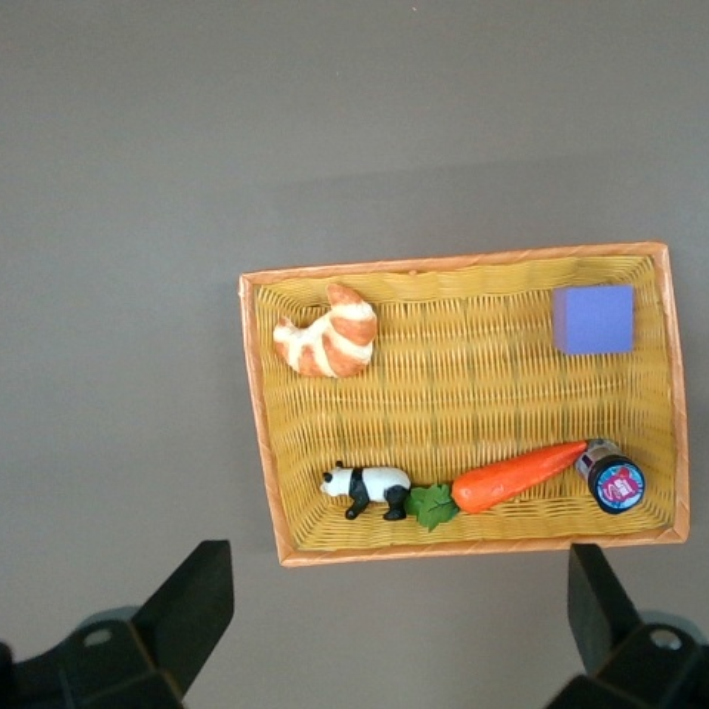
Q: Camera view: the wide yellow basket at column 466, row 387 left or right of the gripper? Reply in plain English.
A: To reach the wide yellow basket at column 466, row 387, the hand has to go right.
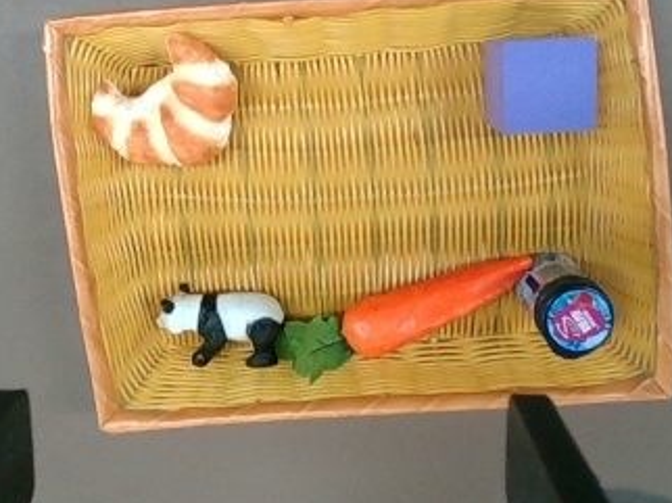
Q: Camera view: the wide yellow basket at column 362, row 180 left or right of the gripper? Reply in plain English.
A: To reach the wide yellow basket at column 362, row 180, the hand has to go right.
